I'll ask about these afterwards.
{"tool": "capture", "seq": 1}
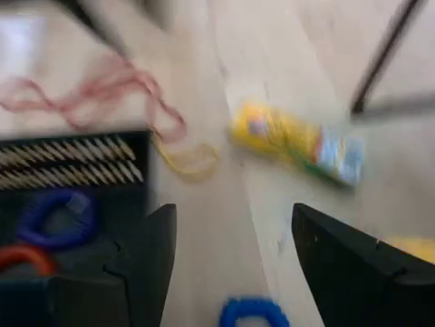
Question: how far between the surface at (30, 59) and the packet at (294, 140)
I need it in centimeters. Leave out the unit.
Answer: 29.2

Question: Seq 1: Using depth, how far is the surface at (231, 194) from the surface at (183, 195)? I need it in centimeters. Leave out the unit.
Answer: 3.5

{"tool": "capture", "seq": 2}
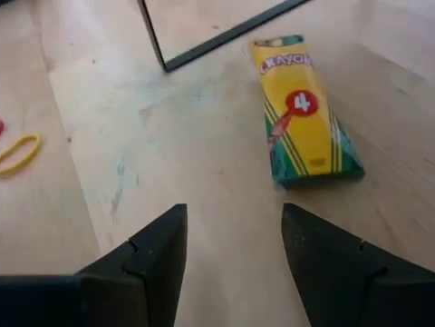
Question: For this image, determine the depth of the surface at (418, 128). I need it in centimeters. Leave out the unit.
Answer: 14.4

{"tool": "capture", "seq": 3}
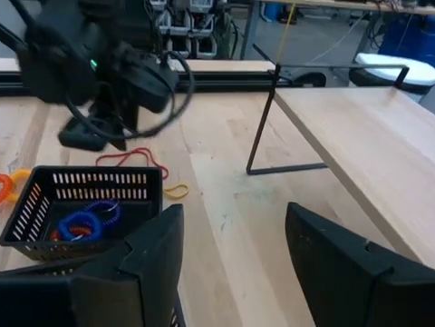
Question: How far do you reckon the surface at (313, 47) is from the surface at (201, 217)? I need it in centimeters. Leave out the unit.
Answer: 336.2

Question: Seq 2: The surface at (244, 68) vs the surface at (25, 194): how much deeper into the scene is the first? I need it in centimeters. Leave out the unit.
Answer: 3.5

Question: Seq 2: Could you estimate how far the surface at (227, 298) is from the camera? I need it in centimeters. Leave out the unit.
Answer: 11.1

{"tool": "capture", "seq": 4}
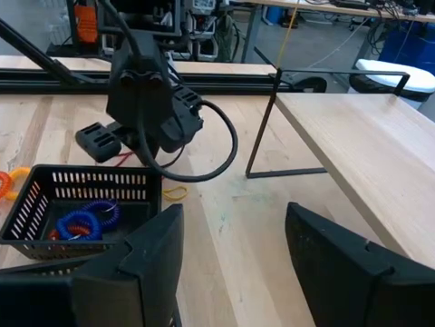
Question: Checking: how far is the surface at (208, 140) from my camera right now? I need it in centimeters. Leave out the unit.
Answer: 53.4

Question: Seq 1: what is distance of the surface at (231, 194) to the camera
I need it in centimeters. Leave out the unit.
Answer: 21.1

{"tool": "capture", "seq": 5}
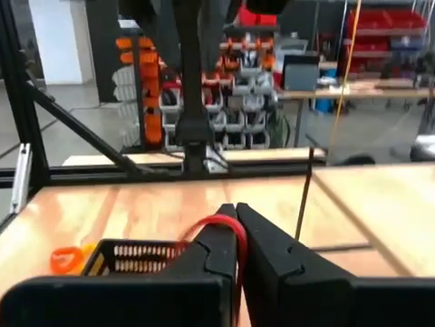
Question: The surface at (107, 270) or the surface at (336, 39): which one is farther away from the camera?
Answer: surface at (336, 39)

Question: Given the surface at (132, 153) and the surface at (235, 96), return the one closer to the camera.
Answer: surface at (235, 96)

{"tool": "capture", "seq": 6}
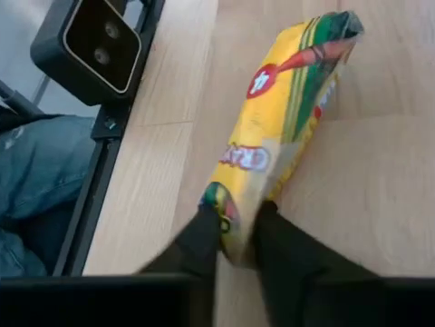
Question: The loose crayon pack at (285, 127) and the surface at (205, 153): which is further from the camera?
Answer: surface at (205, 153)

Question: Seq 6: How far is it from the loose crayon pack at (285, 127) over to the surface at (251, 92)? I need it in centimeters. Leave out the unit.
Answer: 1.8

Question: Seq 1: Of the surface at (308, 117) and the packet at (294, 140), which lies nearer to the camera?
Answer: packet at (294, 140)

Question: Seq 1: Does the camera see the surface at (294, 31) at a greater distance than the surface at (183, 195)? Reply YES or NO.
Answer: YES

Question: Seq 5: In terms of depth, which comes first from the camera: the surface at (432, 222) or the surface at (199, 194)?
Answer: surface at (432, 222)

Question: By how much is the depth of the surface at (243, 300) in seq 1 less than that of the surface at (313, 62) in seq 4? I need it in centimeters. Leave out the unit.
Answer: 288.7

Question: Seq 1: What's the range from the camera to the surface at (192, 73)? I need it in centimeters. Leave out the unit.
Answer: 27.8

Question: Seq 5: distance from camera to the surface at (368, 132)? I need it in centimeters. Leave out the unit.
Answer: 337.5

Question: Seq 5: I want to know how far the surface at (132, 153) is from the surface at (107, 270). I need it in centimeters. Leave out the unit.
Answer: 233.3

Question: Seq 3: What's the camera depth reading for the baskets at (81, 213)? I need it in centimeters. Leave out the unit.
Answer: 34.4

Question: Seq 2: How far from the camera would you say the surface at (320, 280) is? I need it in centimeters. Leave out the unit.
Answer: 7.8

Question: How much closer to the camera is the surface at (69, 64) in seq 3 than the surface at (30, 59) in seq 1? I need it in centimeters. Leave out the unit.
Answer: 7.4

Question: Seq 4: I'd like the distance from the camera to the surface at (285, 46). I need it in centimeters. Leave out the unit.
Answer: 330.7

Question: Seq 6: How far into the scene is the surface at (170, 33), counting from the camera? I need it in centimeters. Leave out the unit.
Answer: 15.4

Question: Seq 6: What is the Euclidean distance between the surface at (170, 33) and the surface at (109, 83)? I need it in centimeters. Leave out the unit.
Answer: 4.2

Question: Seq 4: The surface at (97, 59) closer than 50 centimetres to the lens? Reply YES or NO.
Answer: NO

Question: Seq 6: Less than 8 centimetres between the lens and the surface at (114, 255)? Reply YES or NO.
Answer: NO

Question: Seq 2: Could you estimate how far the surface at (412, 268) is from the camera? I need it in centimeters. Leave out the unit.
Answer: 6.3

